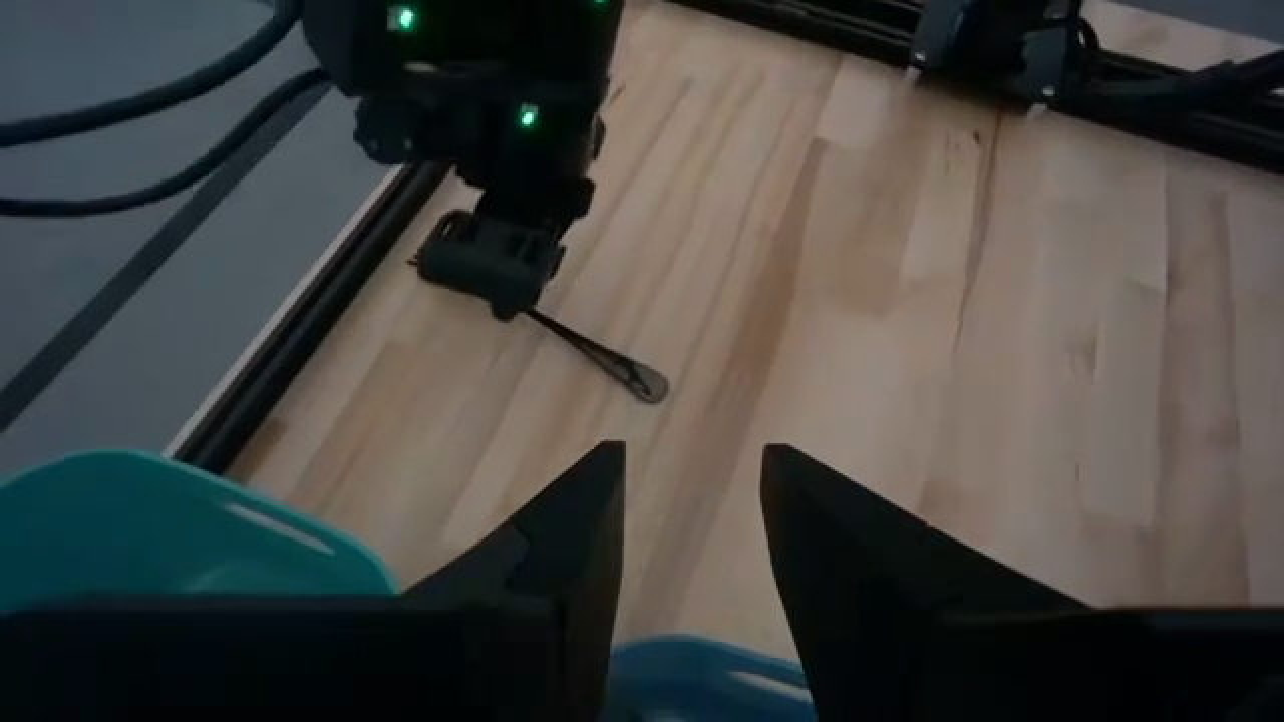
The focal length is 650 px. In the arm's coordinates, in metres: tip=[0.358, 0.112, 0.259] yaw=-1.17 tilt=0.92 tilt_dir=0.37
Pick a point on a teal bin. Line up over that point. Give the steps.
Teal bin: pixel (123, 522)
Where the gripper would land: (652, 679)
Error right in the picture ≈ -0.237 m
Error up in the picture ≈ 0.054 m
Picture right, in the arm's axes = (cos(yaw), sin(yaw)) = (cos(-1.17), sin(-1.17)) = (0.390, -0.921)
Picture up, in the arm's axes = (-sin(yaw), cos(yaw)) = (0.921, 0.390)
Move = error right · picture right + error up · picture up = -0.237 · (0.390, -0.921) + 0.054 · (0.921, 0.390) = (-0.043, 0.239) m
Target = tip + move = (0.358, 0.112) + (-0.043, 0.239) = (0.315, 0.351) m
Distance to move = √((-0.043)² + 0.239²) = 0.243 m
Lined up before moving (within 0.02 m)? 0.243 ≥ 0.02, so no
